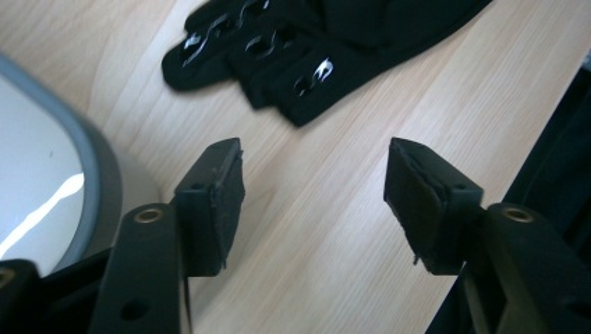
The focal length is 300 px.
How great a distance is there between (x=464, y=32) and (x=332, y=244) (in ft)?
0.574

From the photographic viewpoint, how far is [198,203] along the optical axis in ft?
0.250

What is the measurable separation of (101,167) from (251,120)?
0.105 m

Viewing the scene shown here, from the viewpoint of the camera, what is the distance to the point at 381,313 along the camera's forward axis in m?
0.179

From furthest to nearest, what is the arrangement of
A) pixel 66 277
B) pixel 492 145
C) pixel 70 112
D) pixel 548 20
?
pixel 548 20
pixel 492 145
pixel 70 112
pixel 66 277

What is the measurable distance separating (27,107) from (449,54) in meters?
0.263

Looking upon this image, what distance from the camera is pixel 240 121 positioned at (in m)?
0.184

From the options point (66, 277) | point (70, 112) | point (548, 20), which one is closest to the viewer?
point (66, 277)

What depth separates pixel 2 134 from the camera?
165mm

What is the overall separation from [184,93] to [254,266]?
0.110m

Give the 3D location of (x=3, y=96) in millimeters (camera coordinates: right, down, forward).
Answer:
(-162, -39, 167)

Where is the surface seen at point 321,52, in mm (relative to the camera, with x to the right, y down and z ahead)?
(16, -70, 184)

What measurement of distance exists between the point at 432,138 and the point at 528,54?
10.2 cm

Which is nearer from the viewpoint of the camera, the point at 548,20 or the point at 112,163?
the point at 112,163

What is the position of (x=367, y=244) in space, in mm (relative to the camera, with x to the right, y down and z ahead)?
(43, 47, 183)

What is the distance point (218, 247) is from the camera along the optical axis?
0.081 m

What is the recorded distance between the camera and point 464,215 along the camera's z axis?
7.6 centimetres

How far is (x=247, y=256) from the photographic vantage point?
0.174 meters

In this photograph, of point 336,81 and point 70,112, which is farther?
point 336,81

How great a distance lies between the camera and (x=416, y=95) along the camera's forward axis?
7.91 inches

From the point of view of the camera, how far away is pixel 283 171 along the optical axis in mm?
183

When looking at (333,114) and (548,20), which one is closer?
(333,114)

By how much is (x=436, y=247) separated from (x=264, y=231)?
114mm
